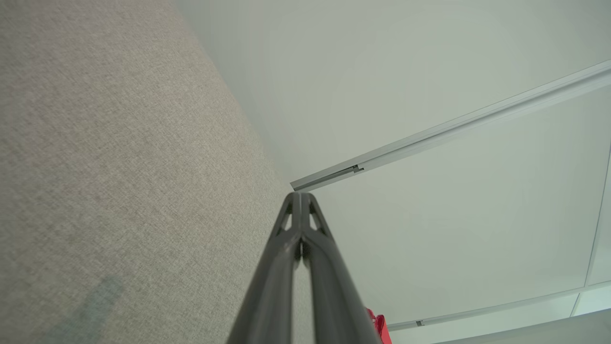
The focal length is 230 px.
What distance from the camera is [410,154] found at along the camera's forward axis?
2.480ft

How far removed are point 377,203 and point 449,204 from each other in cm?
26.0

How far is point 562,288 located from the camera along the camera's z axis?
3.335 feet

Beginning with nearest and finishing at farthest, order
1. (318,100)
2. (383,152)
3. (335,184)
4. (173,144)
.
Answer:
1. (173,144)
2. (318,100)
3. (383,152)
4. (335,184)

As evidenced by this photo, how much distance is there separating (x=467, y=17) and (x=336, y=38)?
12.52 inches

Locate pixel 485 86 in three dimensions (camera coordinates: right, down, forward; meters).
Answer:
(0.491, -0.263, 0.628)

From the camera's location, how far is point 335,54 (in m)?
0.613

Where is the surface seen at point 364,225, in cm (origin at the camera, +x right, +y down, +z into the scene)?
(23.0, 17.0, 92.5)

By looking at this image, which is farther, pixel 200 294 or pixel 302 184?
pixel 302 184

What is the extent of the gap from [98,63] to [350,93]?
1.922ft

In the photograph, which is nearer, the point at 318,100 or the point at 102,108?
the point at 102,108

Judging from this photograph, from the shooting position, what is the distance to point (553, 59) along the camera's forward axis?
1.889 ft

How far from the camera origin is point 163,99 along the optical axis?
22.9cm

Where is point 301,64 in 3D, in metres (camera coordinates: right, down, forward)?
(-0.013, -0.319, 0.631)

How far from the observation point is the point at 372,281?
1092 millimetres

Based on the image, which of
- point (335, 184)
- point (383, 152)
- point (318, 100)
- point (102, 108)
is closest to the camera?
point (102, 108)

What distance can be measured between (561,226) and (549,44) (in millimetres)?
702

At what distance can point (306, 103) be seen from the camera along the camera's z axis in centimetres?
68.4

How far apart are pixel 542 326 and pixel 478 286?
16.32 inches

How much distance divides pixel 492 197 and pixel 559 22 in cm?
53.2

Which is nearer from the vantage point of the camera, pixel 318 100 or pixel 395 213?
pixel 318 100

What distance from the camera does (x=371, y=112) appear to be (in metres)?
0.687

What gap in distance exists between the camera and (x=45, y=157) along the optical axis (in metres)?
0.127
